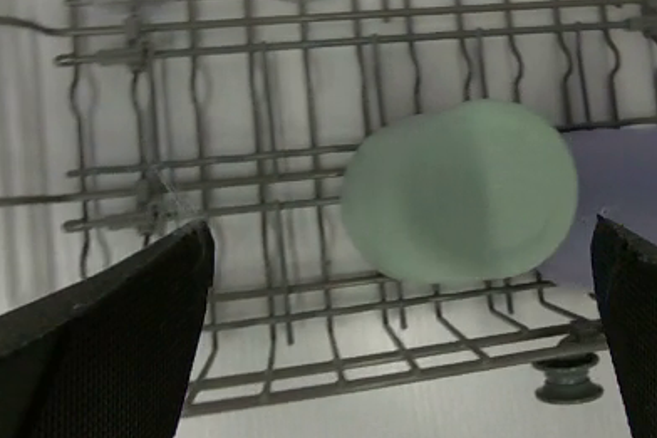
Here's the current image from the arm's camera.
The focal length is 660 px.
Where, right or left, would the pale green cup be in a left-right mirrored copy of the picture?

Left

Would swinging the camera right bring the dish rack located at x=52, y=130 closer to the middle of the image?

No

